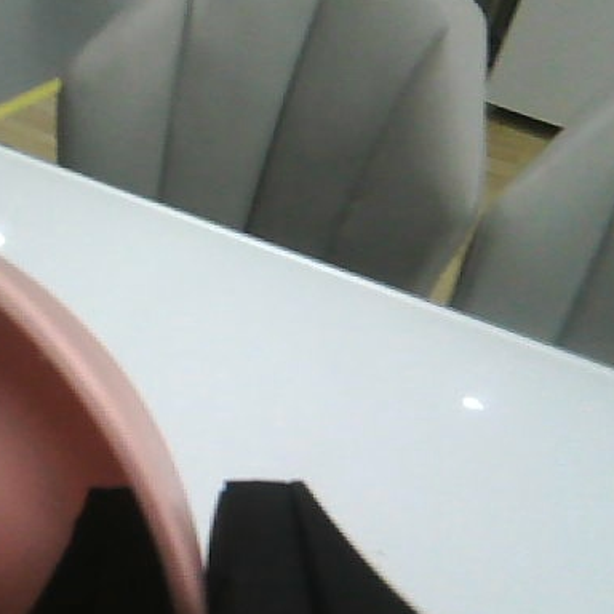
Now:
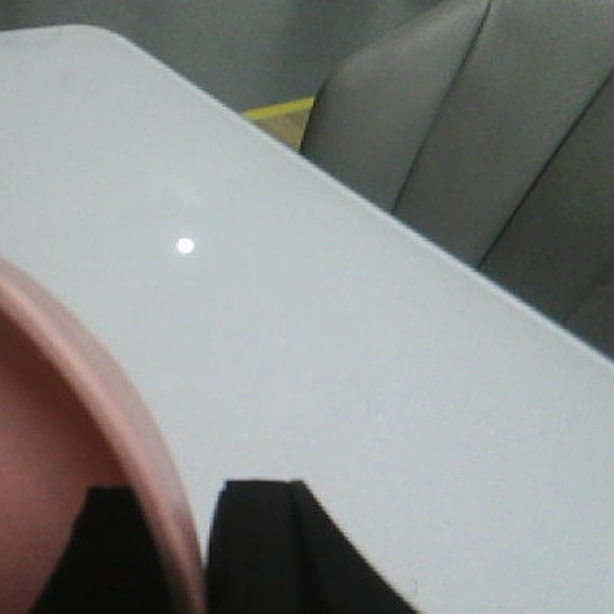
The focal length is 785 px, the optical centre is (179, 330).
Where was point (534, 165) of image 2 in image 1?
[273, 114]
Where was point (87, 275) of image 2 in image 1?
out of view
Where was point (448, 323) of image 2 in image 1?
[225, 294]
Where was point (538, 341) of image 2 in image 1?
[304, 286]
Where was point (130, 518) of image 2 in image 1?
on the gripper
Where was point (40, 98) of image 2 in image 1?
out of view
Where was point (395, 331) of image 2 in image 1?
[180, 317]
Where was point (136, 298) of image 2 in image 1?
out of view
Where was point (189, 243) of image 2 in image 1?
out of view
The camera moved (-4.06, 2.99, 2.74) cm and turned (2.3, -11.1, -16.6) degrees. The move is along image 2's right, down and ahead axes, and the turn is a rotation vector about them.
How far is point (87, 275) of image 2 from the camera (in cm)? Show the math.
Match in image 1: out of view, so can't triangulate
Depth ~ 52.8 cm
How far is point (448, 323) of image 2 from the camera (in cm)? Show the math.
Match in image 1: (225, 294)
Lens distortion: small
With the camera's turn undone = (225, 294) rotated by (-2.3, 11.1, 16.6) degrees = (383, 362)
Shift in x = 383 - 448 = -65 px
Pixels from centre = 383 - 179 = 204 px
Depth = (focal length * move right - pixels from centre * move ahead) / shift = (785 * (-4.06) - 204 * 2.74) / (-65) = (-3187.1 - 558.96) / (-65) = -3746.06 / (-65) = 57.6 cm
